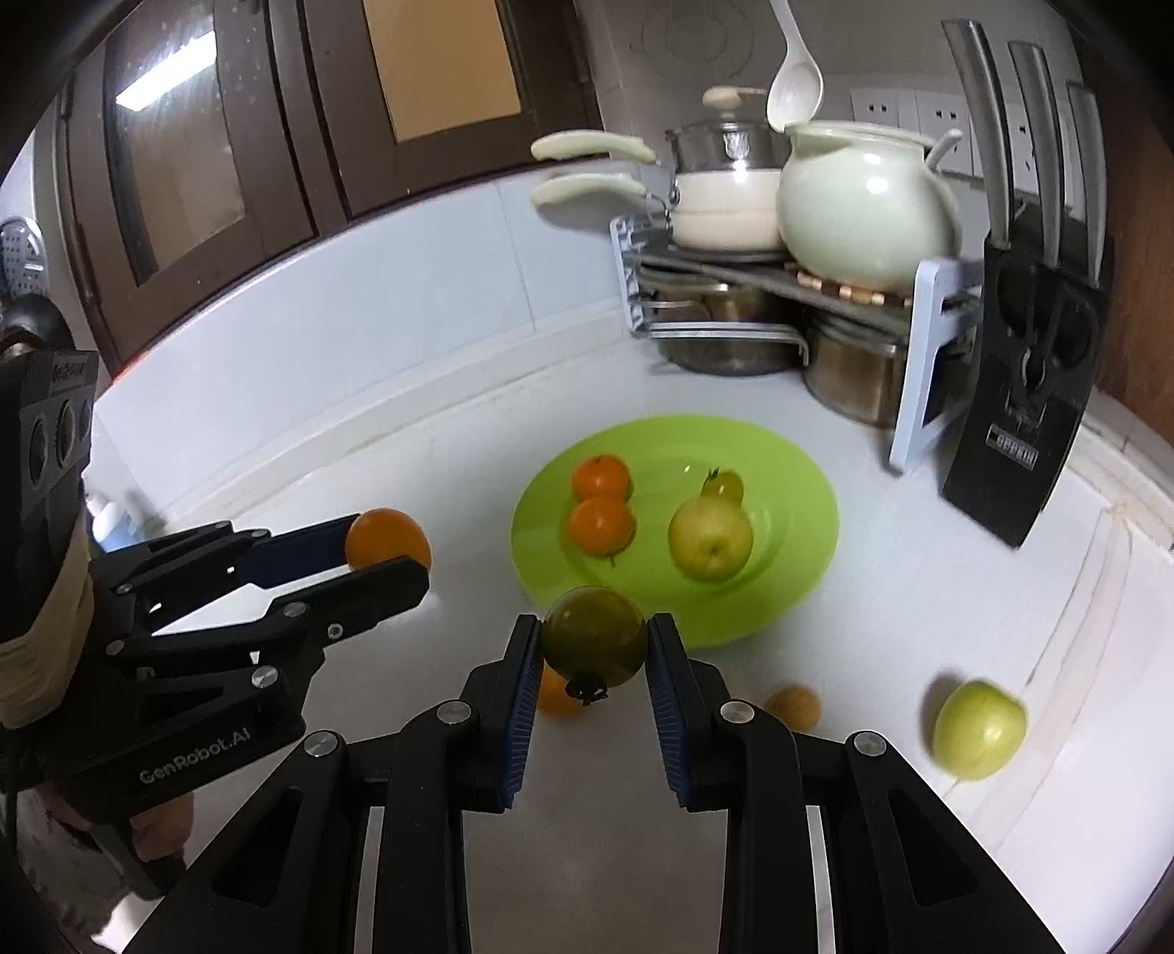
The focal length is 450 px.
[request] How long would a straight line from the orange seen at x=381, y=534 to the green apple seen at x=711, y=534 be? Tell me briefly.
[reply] The distance is about 16.8 cm.
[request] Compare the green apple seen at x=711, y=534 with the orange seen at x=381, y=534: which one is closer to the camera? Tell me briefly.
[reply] I'd say the orange.
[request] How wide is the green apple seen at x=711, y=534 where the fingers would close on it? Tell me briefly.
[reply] Looks like 4.8 cm.
